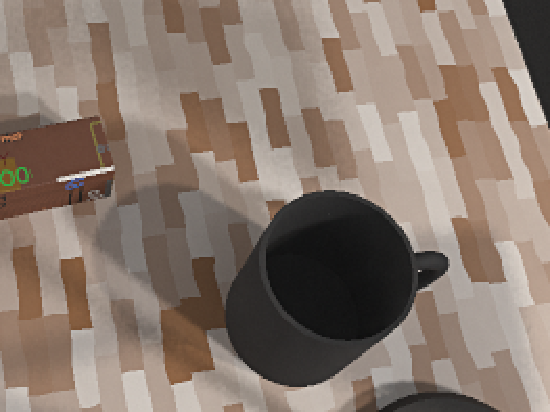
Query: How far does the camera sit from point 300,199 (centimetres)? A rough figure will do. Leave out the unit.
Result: 52
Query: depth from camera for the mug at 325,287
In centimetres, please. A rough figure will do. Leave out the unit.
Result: 61
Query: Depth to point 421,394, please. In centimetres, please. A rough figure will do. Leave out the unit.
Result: 59
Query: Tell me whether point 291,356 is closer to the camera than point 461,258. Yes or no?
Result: Yes
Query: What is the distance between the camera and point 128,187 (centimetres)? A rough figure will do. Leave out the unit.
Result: 61
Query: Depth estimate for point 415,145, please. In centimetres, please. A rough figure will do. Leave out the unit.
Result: 68
